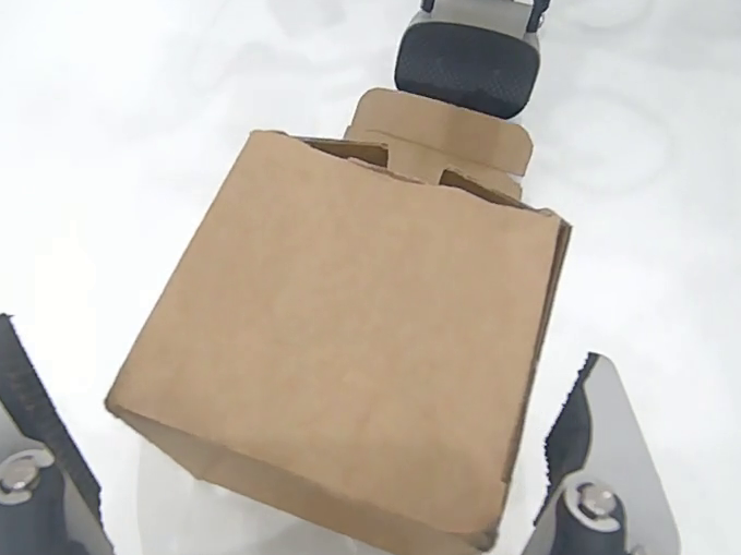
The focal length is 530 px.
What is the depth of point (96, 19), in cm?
27.6
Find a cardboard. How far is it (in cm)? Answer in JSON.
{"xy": [336, 350], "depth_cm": 11.0}
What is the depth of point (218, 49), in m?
0.264
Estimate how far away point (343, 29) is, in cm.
26.9
